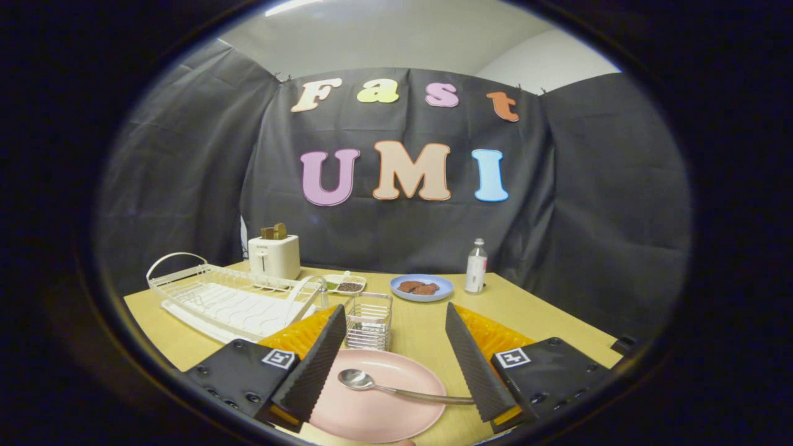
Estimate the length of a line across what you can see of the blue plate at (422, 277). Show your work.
Actual size ≈ 20.4 cm
Edges: (391, 288), (453, 288)
Size in pixels = 453 - 391 = 62 px
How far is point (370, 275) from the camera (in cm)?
77.8
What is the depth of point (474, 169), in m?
0.934
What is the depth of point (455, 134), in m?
0.911
